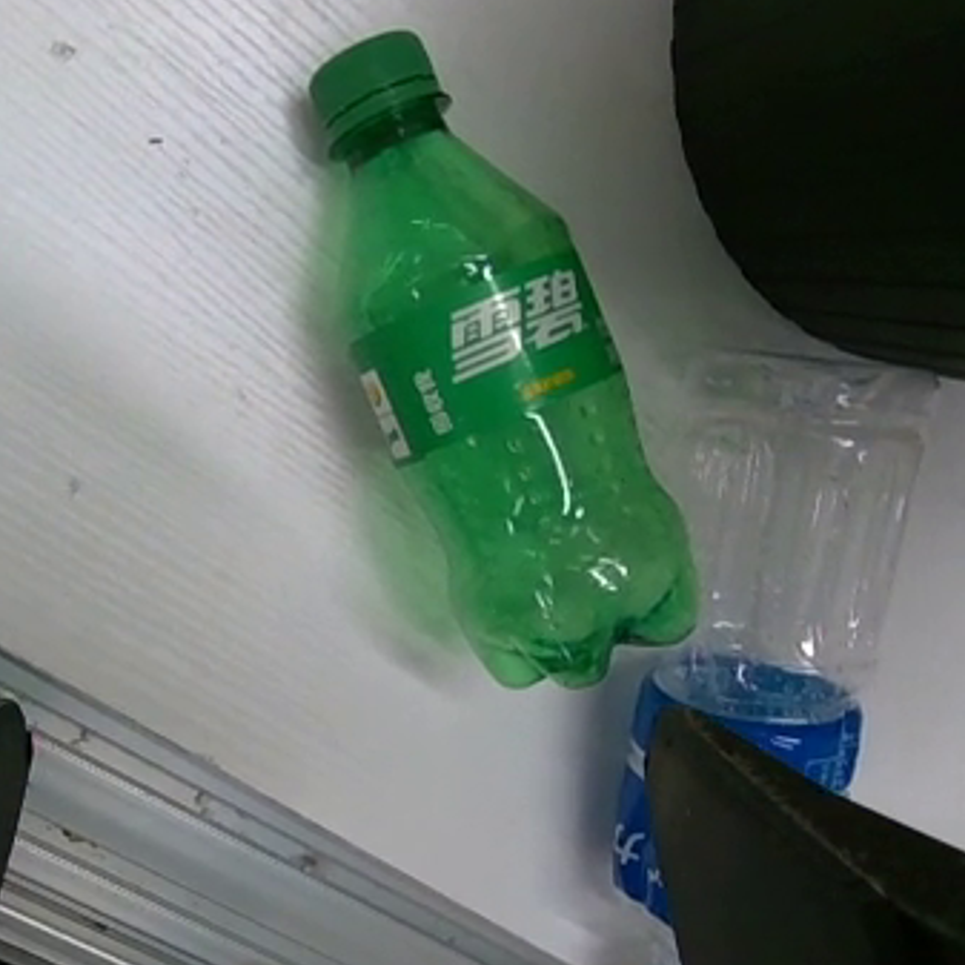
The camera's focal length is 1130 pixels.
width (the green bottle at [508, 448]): 5.8 centimeters
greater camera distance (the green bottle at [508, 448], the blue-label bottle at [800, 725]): the blue-label bottle
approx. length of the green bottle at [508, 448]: 15.8 centimeters
